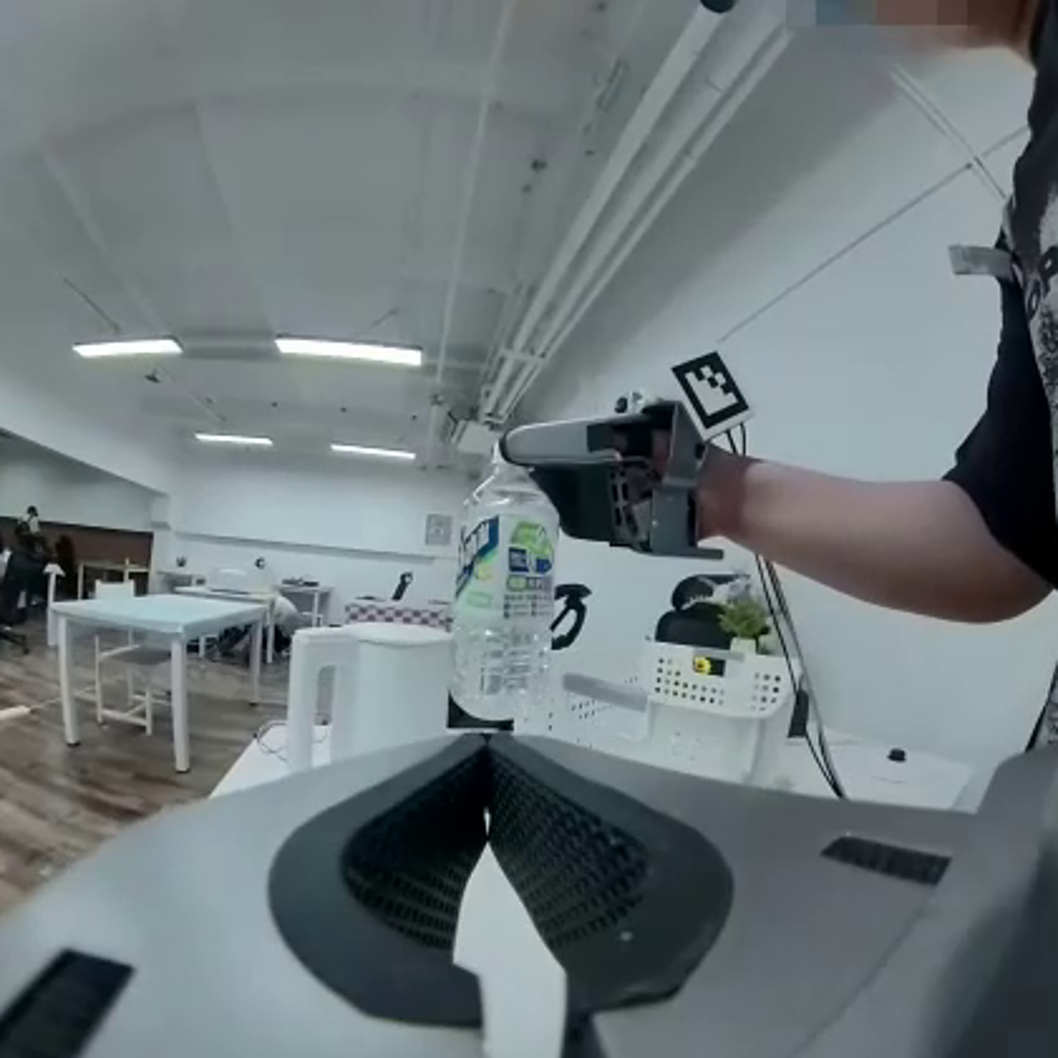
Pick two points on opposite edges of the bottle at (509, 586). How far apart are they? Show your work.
True size ≈ 6.5 cm
Endpoints: (456, 583), (554, 589)
Size in the image = √((554 − 456)² + (589 − 583)²) = 98 px
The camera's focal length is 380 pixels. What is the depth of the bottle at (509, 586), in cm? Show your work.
Depth = focal length × true size / size in the image = 380 × 6.5 / 98 = 25.2 cm
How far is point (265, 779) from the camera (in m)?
0.430
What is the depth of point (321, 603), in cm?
586.5
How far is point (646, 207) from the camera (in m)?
1.320
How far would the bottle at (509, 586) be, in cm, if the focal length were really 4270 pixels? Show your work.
Depth = focal length × true size / size in the image = 4270 × 6.5 / 98 = 283.2 cm
